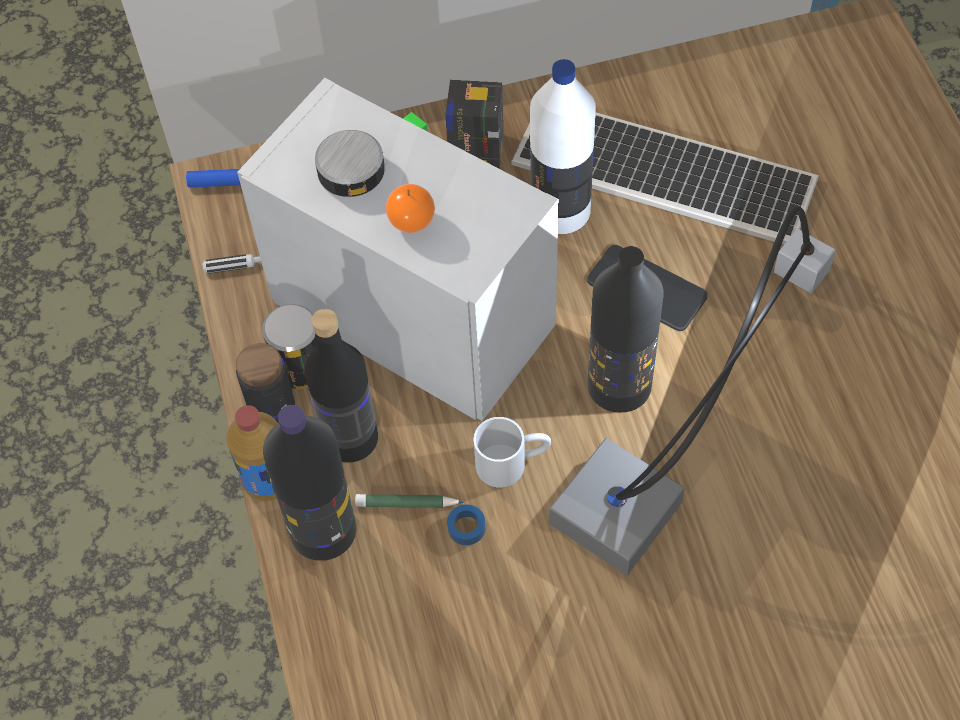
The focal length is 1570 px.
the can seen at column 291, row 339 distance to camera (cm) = 207
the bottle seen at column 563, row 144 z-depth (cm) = 210
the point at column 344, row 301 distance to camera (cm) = 208
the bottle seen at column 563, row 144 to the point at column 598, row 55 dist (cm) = 76
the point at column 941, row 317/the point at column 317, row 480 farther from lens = point at column 941, row 317
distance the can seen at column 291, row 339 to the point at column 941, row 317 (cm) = 90
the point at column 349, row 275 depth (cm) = 201
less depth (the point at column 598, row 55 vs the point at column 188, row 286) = point at column 598, row 55
